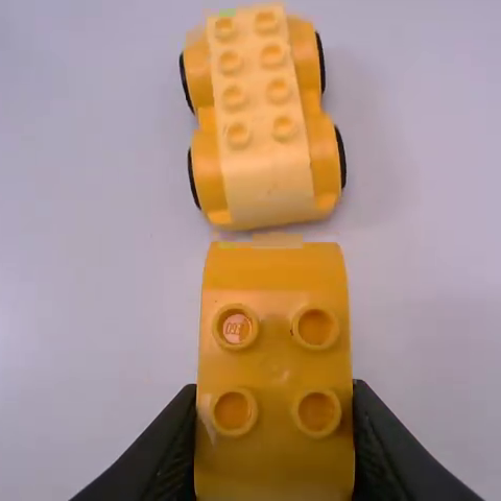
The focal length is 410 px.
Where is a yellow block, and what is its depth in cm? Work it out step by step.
Pixel: (275, 378)
Edge pixels: (198, 372), (351, 372)
Span in the image = 351 - 198 = 153 px
Real span: about 3.1 cm
Distance = focal length * real span / span in the image = 410 * 3.1 / 153 = 8.3 cm
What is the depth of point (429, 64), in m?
0.192
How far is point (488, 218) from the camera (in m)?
0.170
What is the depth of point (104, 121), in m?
0.197
